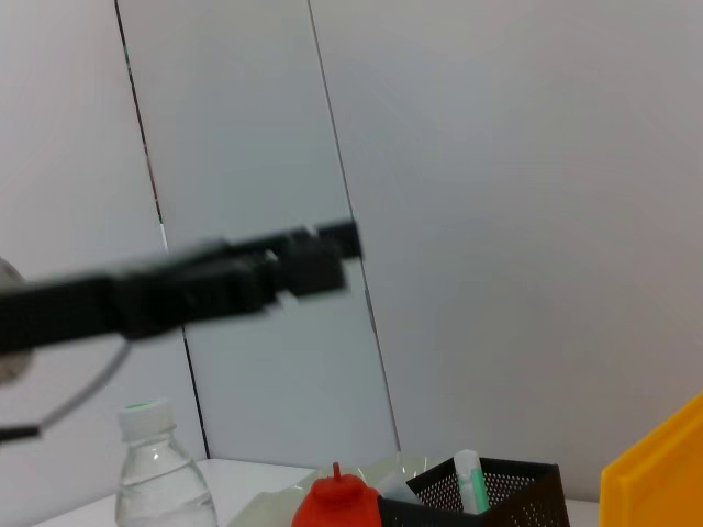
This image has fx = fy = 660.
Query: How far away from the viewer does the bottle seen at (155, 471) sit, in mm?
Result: 400 mm.
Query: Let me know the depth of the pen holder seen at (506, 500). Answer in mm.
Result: 322 mm.
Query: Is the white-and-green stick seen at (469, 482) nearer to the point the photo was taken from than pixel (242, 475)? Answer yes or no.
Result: Yes.
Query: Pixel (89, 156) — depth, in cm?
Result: 93.8 cm.
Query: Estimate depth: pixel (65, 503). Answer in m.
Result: 0.874 m.
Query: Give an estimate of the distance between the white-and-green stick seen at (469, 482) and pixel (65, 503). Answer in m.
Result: 0.692 m.
